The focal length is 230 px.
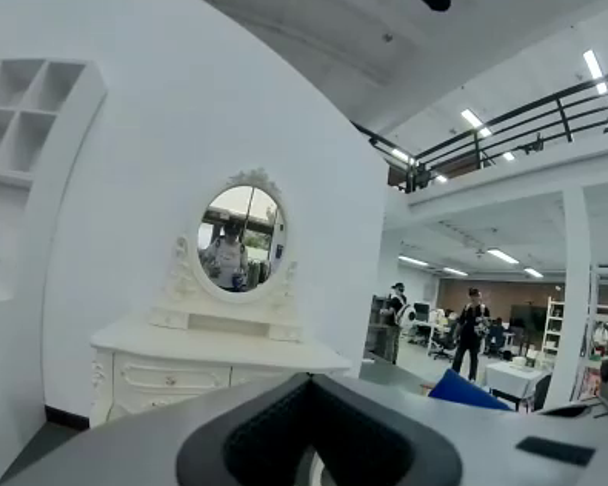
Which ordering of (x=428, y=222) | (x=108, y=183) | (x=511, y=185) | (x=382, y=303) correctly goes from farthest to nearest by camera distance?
(x=382, y=303)
(x=428, y=222)
(x=511, y=185)
(x=108, y=183)

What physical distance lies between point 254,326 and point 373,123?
501.1 centimetres

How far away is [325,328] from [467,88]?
15.789 feet

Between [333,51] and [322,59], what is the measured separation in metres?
0.280

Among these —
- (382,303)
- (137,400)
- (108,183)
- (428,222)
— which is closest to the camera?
(137,400)

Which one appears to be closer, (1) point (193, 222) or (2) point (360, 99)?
(1) point (193, 222)

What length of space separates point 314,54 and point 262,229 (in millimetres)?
4620

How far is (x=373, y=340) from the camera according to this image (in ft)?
13.130

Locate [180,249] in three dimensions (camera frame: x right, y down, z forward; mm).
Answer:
(-578, 27, 1028)

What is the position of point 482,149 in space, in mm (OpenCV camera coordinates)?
(2675, -1460, 2911)

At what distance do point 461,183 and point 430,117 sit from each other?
2.329 meters

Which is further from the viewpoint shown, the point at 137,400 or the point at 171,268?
the point at 171,268

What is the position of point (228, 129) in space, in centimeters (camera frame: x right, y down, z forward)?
(-41.0, -62.1, 119.3)

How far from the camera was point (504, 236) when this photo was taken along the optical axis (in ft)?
12.927

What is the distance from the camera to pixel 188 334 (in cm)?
84.6

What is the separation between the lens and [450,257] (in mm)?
5308

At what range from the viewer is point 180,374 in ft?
2.110

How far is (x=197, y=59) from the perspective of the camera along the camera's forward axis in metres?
1.158

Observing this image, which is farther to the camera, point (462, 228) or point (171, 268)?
point (462, 228)

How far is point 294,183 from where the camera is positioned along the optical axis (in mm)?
1316

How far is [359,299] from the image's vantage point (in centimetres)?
144.5

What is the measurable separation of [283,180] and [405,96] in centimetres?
430.9

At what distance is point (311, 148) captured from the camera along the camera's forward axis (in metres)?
1.393
